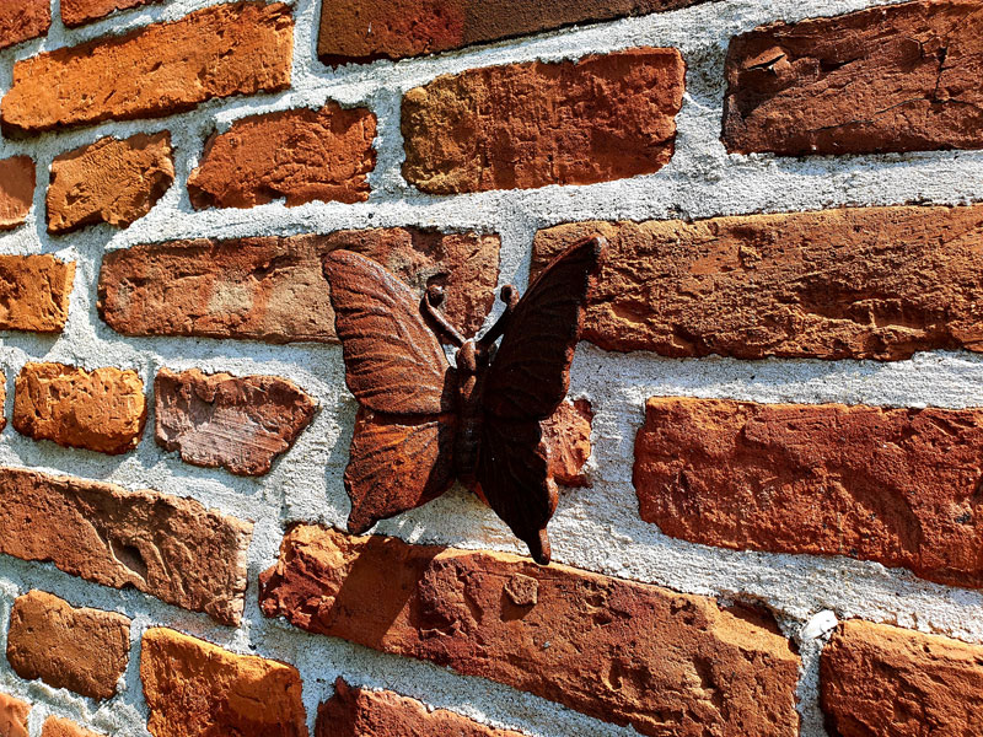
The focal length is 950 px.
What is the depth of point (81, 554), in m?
0.50
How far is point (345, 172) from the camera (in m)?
0.44
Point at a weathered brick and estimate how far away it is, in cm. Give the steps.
Pixel: (283, 284)
Endpoints: (98, 295), (497, 265)
Span in pixels = √((497 − 98)² + (295 − 265)²) = 400 px
Real span ≈ 19.0 cm
Depth = focal length × real span ÷ span in pixels = 950 × 19.0 ÷ 400 = 45.1 cm
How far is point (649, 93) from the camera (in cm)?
38.0
